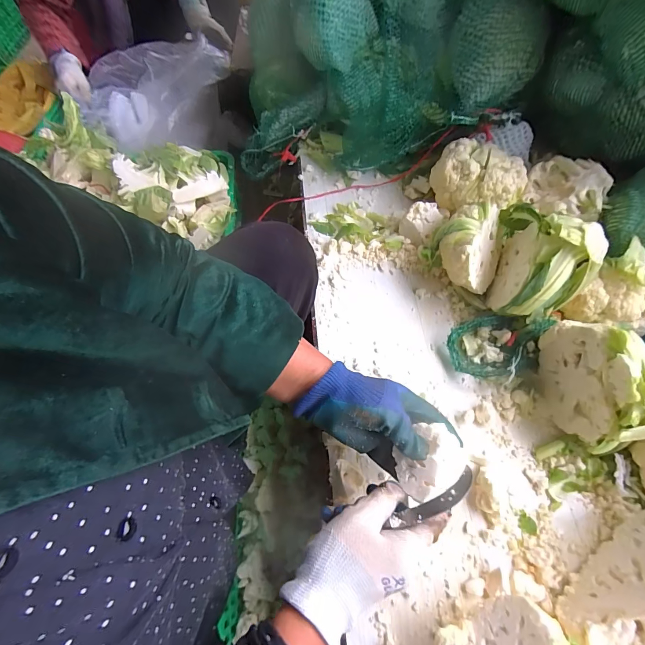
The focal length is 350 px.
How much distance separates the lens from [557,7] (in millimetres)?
578

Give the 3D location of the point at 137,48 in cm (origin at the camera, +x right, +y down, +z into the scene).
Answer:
(-57.3, -84.6, 106.9)

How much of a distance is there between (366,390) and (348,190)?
1.588 feet

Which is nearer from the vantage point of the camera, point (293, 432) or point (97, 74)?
point (293, 432)

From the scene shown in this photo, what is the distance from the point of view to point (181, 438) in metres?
0.248

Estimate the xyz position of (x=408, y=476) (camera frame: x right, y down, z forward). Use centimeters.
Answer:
(9.0, 16.0, 35.9)

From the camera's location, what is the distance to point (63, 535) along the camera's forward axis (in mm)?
182

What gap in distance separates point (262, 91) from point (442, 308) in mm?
642

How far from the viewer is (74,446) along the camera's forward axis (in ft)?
0.631

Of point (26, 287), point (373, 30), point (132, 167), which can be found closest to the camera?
point (26, 287)

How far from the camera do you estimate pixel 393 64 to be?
24.96 inches

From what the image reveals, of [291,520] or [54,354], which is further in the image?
[291,520]

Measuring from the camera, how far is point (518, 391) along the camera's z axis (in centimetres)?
48.9

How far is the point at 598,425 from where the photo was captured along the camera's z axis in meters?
0.416

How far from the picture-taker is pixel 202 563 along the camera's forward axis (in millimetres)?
294

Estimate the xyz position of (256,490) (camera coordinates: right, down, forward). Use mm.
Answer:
(-118, 299, 616)

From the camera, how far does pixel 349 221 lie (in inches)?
25.23

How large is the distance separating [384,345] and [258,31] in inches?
30.17

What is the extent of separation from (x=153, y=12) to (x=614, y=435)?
161.4 cm

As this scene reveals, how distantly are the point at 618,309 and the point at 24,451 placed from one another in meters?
0.658

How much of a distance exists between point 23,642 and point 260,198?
4.148 ft

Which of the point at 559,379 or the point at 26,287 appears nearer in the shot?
the point at 26,287

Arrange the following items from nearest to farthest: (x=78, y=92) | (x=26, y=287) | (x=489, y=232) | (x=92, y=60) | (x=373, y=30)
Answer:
(x=26, y=287)
(x=489, y=232)
(x=373, y=30)
(x=78, y=92)
(x=92, y=60)
